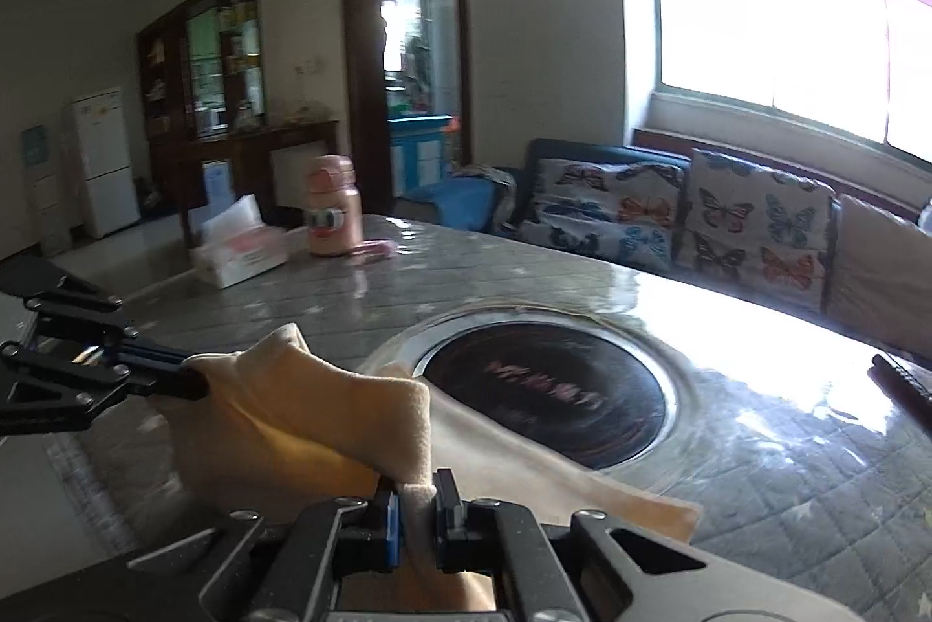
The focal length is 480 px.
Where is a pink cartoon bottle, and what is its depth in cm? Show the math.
Pixel: (334, 226)
Edge pixels: (306, 207), (360, 203)
Size in the image = √((360 - 306)² + (207 - 203)²) = 54 px
Real size ≈ 8.4 cm
Depth = focal length × real size / size in the image = 480 × 8.4 / 54 = 74.7 cm
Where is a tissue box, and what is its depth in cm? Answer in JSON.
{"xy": [244, 255], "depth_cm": 65.9}
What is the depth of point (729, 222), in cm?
145.6
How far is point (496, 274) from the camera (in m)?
0.648
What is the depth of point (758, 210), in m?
1.369
